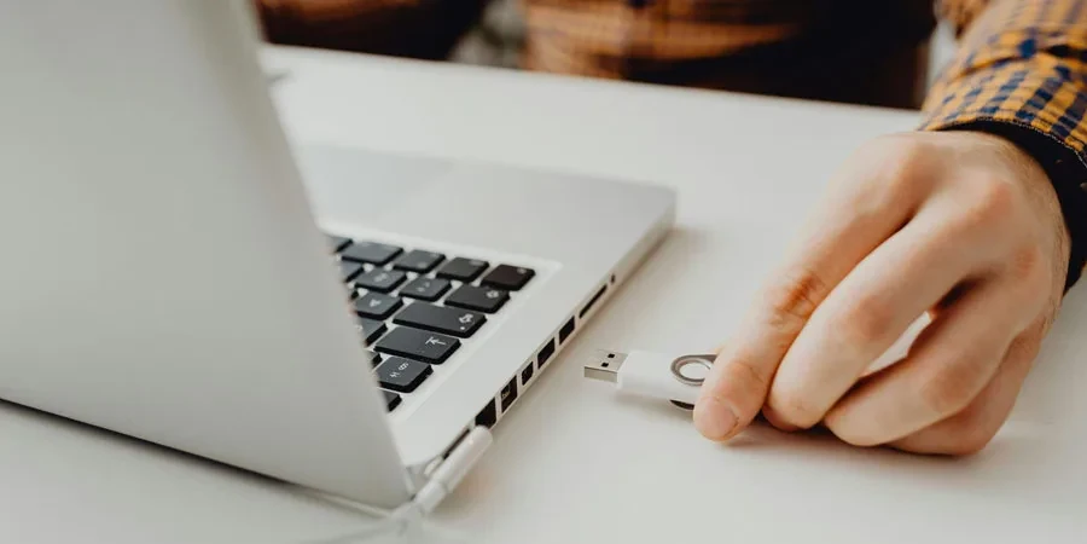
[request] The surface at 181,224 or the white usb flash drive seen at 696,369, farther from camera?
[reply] The white usb flash drive seen at 696,369, it's more distant.
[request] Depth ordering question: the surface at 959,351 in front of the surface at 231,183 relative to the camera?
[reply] no
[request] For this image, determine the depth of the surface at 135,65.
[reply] Maybe 17.8 centimetres.
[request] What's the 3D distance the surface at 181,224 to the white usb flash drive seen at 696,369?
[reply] approx 9.5 centimetres
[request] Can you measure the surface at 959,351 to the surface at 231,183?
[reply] Around 11.6 centimetres, point to point.
